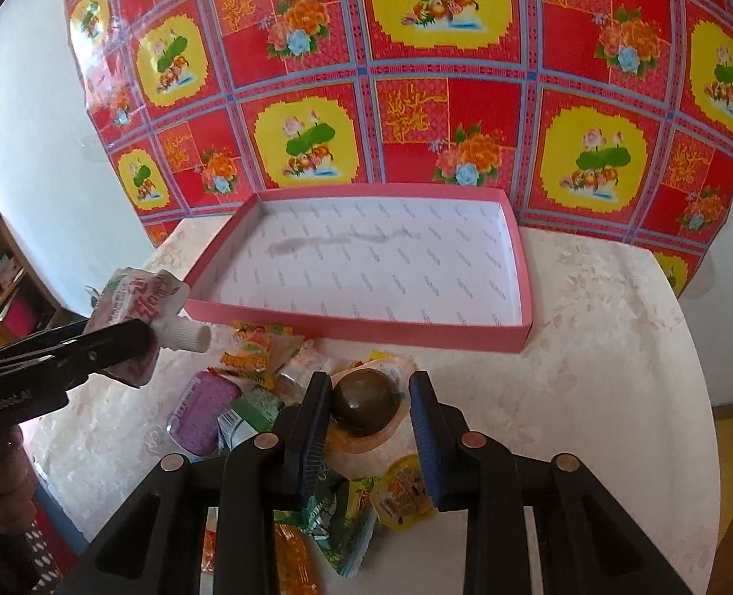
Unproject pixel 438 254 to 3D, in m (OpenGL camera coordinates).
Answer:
(0.064, 0.039, -0.274)

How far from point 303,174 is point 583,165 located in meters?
0.294

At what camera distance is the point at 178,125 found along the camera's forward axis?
297mm

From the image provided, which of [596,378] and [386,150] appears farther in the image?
[386,150]

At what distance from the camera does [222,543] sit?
0.131ft

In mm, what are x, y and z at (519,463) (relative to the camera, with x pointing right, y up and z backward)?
(38, -42, -65)

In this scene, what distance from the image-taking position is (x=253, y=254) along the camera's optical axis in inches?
12.23

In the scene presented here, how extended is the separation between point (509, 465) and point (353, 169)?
0.307 m

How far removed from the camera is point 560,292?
0.226 meters

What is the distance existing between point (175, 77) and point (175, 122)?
0.198ft

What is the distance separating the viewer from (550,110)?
20.4 cm

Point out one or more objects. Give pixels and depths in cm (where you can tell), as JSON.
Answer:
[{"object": "shallow pink box", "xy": [362, 327], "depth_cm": 20.5}, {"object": "orange packet", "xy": [295, 566]}, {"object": "yellow jelly cup", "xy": [403, 494], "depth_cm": 13.0}, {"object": "clear sealed packet", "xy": [367, 407]}, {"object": "purple packet", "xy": [205, 417], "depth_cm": 17.5}]

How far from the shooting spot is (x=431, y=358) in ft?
0.678

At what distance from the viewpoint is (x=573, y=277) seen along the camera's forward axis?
0.234 m

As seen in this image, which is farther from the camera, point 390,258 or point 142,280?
point 390,258

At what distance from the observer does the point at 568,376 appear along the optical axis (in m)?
0.177

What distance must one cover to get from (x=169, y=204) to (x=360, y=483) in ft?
1.523

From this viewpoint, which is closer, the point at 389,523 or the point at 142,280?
the point at 389,523
